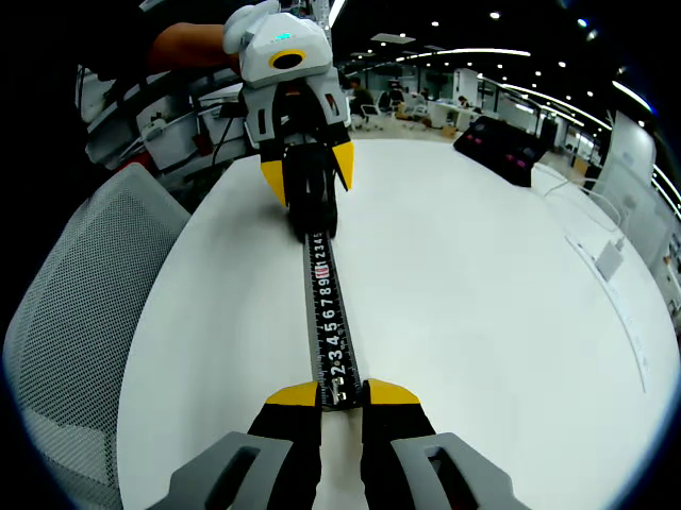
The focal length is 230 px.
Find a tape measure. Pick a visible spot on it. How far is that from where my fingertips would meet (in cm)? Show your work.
Where the fingertips would meet: pixel (349, 374), depth ≈ 12.5 cm
Tape measure: pixel (334, 361), depth ≈ 12.5 cm
Forward = object depth − fingertip depth = 12.5 − 12.5 = 0.0 cm
Right of the fingertips ≈ -0.9 cm
Down from the fingertips ≈ -0.8 cm
Total distance = √(forward² + right² + down²) = √(0.0² + (-0.9)² + (-0.8)²) = 1.2 cm
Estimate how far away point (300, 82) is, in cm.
15.2
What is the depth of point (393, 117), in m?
3.668
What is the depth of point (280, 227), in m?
0.237
